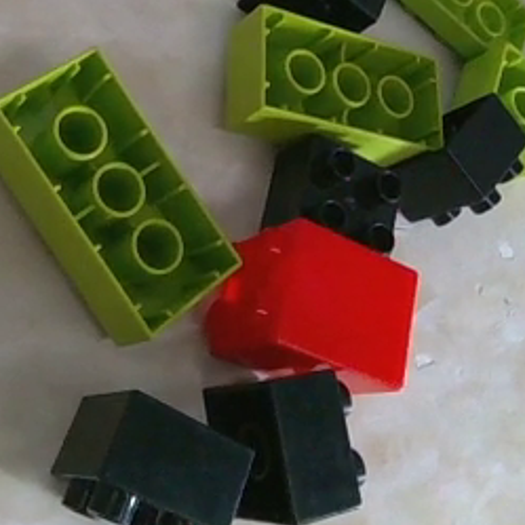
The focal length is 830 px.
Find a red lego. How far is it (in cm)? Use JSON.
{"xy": [313, 298], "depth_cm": 19.7}
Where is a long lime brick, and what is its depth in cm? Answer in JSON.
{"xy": [68, 140], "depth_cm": 20.0}
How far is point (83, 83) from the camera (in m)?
0.20
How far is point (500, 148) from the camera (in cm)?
24.2
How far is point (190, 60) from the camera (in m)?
0.24
